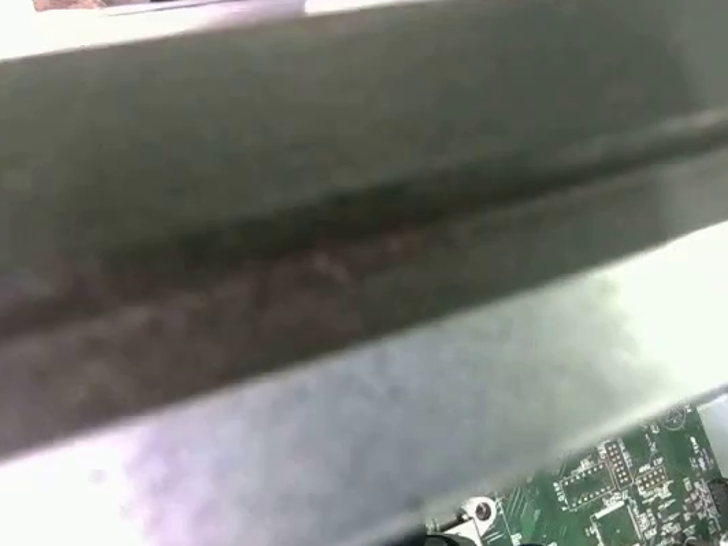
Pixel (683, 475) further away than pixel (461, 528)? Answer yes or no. yes
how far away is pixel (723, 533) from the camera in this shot 19.3 cm
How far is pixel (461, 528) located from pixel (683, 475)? 9.1 cm
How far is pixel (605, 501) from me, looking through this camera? 18.3 cm
